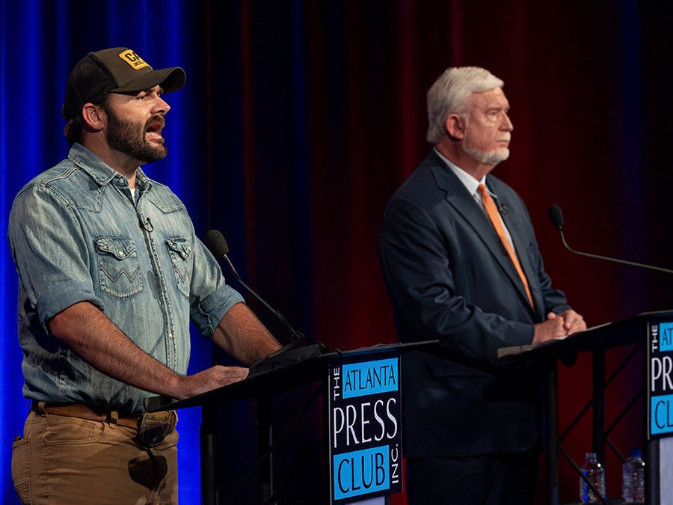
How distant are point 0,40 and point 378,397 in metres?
3.25

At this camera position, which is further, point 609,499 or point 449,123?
point 609,499

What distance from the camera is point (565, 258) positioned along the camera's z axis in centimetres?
924

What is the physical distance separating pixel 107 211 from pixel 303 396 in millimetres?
3503

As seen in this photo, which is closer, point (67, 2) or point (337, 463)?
point (337, 463)

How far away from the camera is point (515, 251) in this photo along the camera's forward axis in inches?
251

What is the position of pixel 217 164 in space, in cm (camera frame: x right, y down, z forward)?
(-43, -32, 798)

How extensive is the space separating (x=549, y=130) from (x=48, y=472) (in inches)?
203

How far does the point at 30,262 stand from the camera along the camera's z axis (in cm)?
440

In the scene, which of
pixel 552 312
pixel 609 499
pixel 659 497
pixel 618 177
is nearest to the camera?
pixel 659 497

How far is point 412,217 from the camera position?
6106mm

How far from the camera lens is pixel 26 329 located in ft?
14.9

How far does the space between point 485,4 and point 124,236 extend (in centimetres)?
483

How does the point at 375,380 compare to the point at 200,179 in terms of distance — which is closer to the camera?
the point at 375,380

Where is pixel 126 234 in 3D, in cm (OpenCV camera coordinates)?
(-45, -4, 468)

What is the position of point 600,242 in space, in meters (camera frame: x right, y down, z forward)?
(1.12, -0.04, 9.26)

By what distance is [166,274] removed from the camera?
15.7 feet

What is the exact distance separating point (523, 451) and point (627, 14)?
3.61 m

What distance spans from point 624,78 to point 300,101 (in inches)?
66.4

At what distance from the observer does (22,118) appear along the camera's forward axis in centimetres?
736

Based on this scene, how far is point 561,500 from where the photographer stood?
9097 mm

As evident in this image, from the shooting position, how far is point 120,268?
15.0 ft

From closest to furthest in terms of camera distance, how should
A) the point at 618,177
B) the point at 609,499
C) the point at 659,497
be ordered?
the point at 659,497 < the point at 609,499 < the point at 618,177
